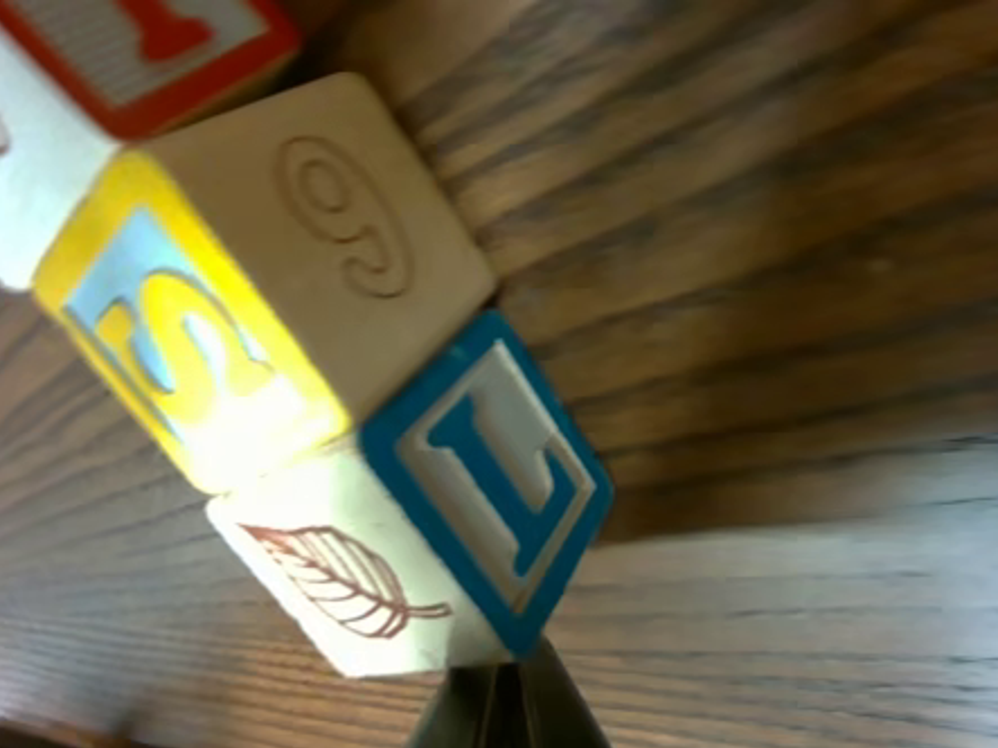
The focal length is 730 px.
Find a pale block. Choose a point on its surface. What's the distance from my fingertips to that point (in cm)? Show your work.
Where the fingertips would meet: pixel (501, 671), depth ≈ 9.5 cm
Pale block: pixel (266, 273), depth ≈ 6.3 cm
Forward = object depth - fingertip depth = 6.3 - 9.5 = -3.2 cm
Right of the fingertips ≈ -2.0 cm
Down from the fingertips ≈ -4.6 cm
Distance = √(forward² + right² + down²) = √((-3.2)² + (-2.0)² + (-4.6)²) = 5.9 cm
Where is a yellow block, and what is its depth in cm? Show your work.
Pixel: (172, 323)
Edge pixels: (79, 209), (281, 461)
Size in pixels = √((281 - 79)² + (461 - 209)²) = 323 px
True size ≈ 2.9 cm
Distance from the camera = focal length × true size / size in pixels = 730 × 2.9 / 323 = 6.6 cm
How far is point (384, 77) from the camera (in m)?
0.080
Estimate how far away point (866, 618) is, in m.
0.091
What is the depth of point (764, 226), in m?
0.071
